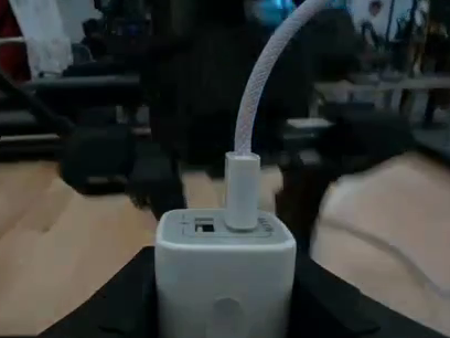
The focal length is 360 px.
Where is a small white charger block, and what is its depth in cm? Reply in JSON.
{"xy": [225, 268], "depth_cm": 7.7}
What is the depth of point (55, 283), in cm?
27.7
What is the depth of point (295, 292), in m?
0.080
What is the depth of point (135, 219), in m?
0.369
